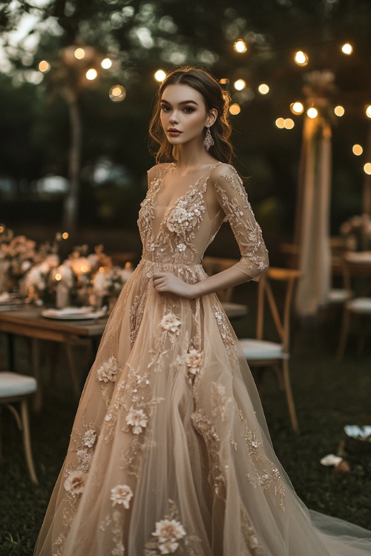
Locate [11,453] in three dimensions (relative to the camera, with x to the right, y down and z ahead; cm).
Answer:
(-107, 108, 463)

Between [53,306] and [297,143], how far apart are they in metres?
13.5

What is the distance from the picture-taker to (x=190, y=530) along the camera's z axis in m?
2.52

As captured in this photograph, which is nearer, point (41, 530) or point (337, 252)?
point (41, 530)

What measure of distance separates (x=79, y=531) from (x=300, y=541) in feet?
2.80

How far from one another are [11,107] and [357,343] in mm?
16593

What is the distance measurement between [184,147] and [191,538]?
55.8 inches

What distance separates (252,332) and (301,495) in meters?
5.25

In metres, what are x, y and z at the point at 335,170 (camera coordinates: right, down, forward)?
(3.61, -2.59, 18.16)

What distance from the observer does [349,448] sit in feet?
15.1

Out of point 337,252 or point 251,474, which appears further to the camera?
point 337,252

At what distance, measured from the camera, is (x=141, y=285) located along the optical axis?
9.57 feet

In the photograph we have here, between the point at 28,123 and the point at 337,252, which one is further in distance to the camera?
the point at 28,123

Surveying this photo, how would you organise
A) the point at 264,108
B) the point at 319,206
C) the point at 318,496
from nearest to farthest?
1. the point at 318,496
2. the point at 319,206
3. the point at 264,108

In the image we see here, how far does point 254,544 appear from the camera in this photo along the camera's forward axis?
263cm

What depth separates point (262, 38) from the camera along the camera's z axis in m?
9.69

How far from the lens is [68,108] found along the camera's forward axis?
2062 cm

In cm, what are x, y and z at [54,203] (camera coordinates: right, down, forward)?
(-375, -214, 2166)

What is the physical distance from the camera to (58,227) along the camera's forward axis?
20.4 metres

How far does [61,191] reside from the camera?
926 inches

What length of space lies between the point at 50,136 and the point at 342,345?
1505 centimetres

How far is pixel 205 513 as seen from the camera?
2.63 m

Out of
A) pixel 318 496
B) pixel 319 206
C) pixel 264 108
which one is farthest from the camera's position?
pixel 264 108
